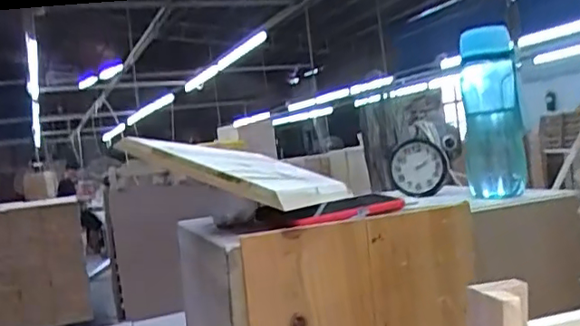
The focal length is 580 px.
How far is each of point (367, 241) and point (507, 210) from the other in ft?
0.687

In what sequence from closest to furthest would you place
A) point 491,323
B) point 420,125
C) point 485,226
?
1. point 491,323
2. point 485,226
3. point 420,125

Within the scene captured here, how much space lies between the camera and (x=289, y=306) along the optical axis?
2.033 feet

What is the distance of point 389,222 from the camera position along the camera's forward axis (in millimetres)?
659

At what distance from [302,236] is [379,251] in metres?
0.095

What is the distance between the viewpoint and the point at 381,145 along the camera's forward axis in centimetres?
202.9

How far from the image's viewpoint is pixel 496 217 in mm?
724

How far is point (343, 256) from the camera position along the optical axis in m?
0.630

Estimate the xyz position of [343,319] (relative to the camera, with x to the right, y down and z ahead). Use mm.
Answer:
(60, 173, 643)

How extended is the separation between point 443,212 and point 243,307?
25.9 cm

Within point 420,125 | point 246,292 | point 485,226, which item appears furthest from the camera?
point 420,125

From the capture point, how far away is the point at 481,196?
31.18 inches

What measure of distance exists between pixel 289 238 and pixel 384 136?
1.438 meters

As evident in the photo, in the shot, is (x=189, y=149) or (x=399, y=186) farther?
(x=399, y=186)

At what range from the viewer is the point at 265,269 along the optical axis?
60.6cm

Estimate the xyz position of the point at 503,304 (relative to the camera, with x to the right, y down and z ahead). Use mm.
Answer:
(84, 56, 228)

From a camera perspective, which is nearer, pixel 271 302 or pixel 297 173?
pixel 271 302

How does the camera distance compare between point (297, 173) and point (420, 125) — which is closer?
point (297, 173)

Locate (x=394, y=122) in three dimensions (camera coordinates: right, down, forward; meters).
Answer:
(0.368, -0.142, 2.044)

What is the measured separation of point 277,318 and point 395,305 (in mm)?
139

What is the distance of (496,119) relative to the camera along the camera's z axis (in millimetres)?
775

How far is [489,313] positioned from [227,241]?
44.2 centimetres

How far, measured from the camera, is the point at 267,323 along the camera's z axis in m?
0.617
